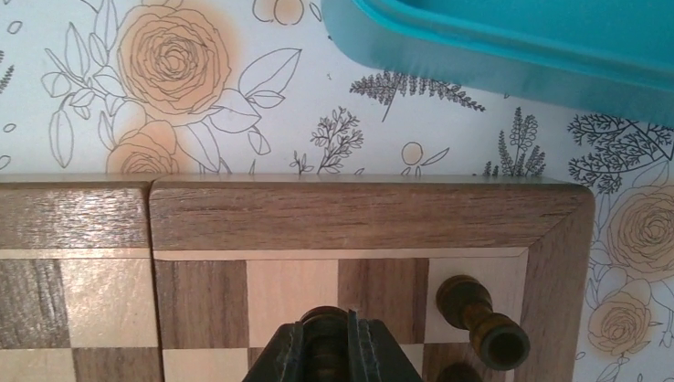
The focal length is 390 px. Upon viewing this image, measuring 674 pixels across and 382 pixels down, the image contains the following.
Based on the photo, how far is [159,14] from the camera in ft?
0.442

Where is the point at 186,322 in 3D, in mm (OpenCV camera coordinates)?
(-50, 43, 126)

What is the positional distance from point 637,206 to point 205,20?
17.9 cm

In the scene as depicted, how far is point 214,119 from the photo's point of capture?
142 millimetres

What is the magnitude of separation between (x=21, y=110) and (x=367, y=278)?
5.35 inches

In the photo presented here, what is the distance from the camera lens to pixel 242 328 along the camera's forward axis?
0.128 metres

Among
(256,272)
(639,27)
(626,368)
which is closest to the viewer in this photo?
(256,272)

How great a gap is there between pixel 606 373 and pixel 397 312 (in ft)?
0.361

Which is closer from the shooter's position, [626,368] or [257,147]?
[257,147]

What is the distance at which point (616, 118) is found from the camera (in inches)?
5.92

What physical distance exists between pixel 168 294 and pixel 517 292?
0.116m

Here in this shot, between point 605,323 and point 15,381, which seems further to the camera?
point 605,323

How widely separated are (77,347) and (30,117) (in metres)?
0.083

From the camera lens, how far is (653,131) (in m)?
0.153

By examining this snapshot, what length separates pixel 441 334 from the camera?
0.133 m

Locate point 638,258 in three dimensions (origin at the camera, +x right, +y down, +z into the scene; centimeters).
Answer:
(12.3, 2.7, 16.1)

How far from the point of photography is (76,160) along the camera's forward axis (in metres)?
0.140

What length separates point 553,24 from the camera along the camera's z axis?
14.4 centimetres

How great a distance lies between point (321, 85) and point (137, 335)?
10.6 cm

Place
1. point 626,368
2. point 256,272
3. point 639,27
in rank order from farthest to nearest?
point 626,368
point 639,27
point 256,272

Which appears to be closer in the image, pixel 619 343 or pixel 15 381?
pixel 15 381

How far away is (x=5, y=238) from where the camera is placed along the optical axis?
11.8cm

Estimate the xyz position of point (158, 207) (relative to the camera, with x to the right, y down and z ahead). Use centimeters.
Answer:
(-5.5, 0.5, 11.9)
